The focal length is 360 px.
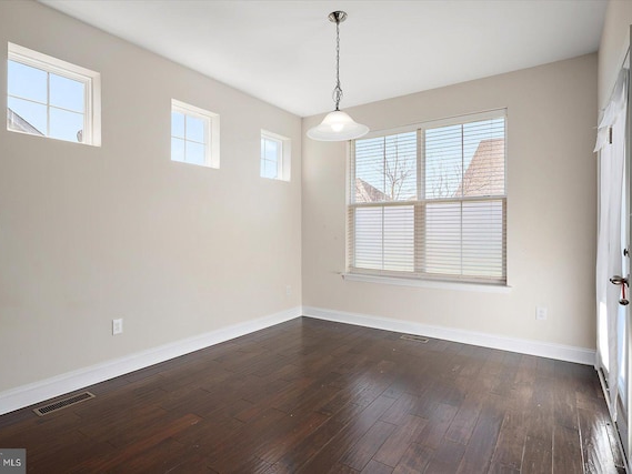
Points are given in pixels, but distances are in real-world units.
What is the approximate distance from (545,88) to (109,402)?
4.64 m

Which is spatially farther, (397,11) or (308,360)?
(308,360)

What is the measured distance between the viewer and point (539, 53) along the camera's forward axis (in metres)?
3.35

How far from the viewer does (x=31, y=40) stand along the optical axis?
8.16ft

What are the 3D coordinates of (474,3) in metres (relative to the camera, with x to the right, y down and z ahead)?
(1.13, -1.67, 2.62)

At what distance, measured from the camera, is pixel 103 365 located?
9.61 feet

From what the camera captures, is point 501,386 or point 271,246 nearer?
point 501,386

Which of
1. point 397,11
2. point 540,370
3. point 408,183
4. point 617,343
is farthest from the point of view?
point 408,183

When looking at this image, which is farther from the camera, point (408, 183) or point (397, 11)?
point (408, 183)

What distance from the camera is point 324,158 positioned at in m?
5.00

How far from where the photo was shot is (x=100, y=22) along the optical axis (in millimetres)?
2789

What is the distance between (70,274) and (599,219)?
14.0 ft

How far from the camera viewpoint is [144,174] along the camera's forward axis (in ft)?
10.6

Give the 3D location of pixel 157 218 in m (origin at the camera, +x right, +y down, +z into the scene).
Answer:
(-1.49, -0.18, 3.33)

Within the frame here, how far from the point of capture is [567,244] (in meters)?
3.46

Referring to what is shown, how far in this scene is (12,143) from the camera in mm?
2399

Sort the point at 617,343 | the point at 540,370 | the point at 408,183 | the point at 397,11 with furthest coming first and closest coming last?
the point at 408,183
the point at 540,370
the point at 397,11
the point at 617,343

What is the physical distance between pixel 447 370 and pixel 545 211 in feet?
5.93

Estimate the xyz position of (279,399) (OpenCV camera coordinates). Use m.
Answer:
(-0.27, 1.19, 2.64)

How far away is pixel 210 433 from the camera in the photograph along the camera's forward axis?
2181 millimetres

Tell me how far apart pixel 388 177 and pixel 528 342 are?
233 centimetres

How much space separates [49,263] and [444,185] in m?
3.83

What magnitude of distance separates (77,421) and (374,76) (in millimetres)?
3906
